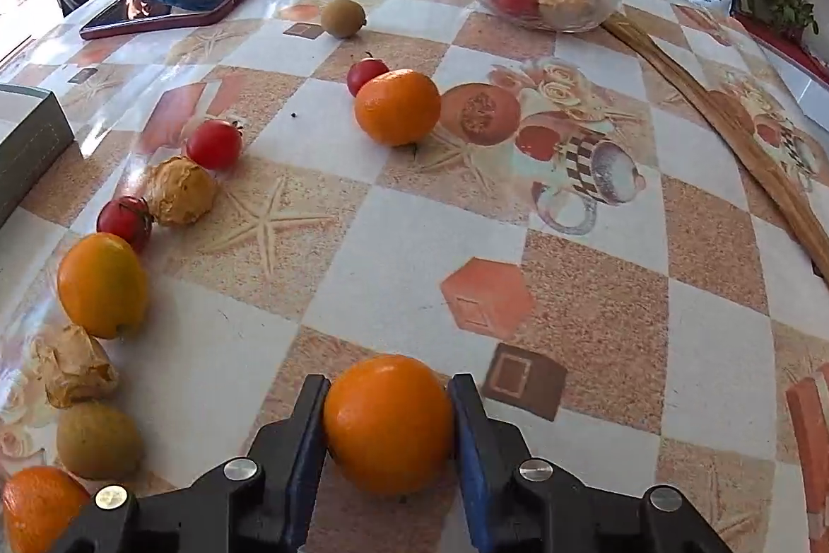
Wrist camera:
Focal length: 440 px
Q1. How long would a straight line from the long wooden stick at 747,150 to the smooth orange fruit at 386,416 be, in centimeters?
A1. 25.2 centimeters.

